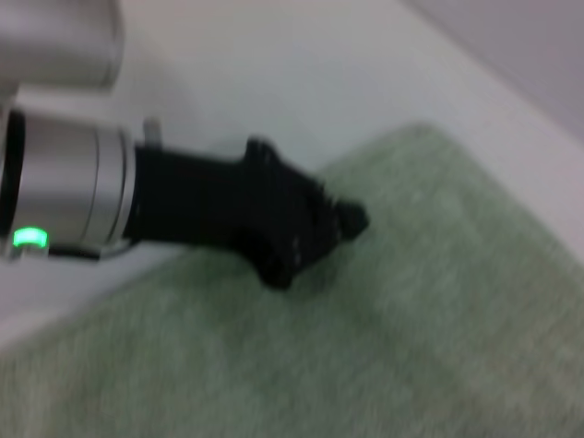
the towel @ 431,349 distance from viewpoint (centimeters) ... 32.2
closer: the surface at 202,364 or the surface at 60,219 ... surface at 60,219
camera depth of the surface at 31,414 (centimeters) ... 29.5
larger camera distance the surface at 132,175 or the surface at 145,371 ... surface at 145,371
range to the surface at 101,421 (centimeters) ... 29.5
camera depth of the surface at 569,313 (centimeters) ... 33.8
